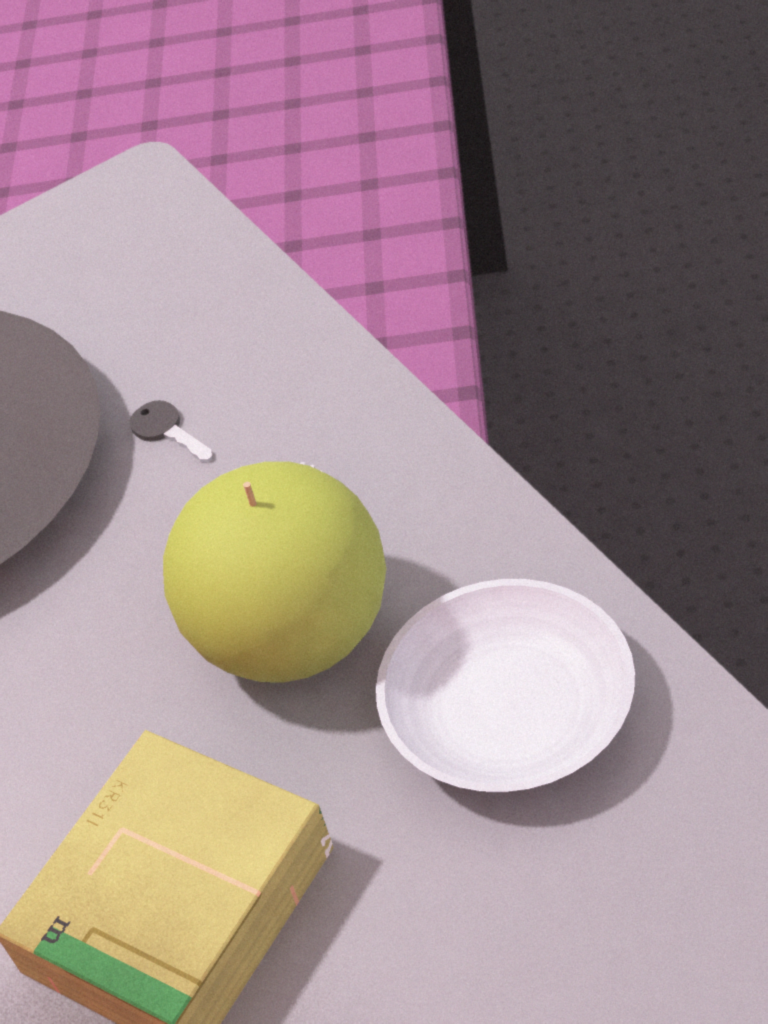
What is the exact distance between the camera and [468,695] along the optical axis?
62.9cm

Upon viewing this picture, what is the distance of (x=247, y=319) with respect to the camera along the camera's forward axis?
786 mm

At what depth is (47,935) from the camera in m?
0.563

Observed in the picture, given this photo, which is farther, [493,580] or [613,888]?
[493,580]

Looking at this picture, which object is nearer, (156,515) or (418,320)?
(156,515)

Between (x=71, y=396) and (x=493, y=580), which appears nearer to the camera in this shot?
(x=493, y=580)

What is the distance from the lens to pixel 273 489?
61.4 cm

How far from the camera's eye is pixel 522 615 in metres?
0.642

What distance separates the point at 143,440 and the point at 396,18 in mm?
308

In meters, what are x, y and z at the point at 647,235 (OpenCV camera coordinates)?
(0.326, -0.342, 2.188)

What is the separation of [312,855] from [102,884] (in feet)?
0.227

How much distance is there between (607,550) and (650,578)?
60mm

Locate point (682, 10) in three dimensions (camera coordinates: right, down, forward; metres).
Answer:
(0.419, -0.704, 2.486)

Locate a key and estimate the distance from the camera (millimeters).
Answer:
[165,427], 744 millimeters

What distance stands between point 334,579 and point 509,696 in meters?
0.077

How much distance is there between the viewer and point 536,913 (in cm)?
57.4

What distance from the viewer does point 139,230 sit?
0.840m

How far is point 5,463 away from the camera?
744mm
